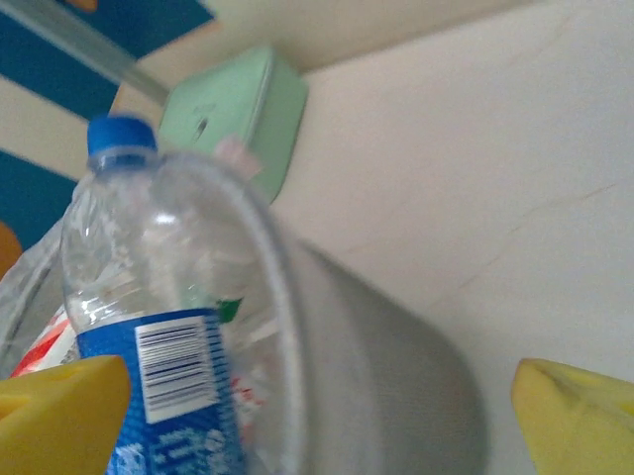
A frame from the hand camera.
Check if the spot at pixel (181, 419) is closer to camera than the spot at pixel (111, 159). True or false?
True.
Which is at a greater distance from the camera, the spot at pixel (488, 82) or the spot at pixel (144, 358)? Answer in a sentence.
The more distant is the spot at pixel (488, 82).
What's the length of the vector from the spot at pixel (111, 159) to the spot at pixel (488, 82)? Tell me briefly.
Roughly 0.398 m.
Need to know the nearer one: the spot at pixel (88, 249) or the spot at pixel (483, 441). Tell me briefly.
Should be the spot at pixel (88, 249).
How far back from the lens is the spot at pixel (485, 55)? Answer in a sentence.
That's 0.434 m.
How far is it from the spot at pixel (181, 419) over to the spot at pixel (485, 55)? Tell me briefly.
roughly 0.467 m
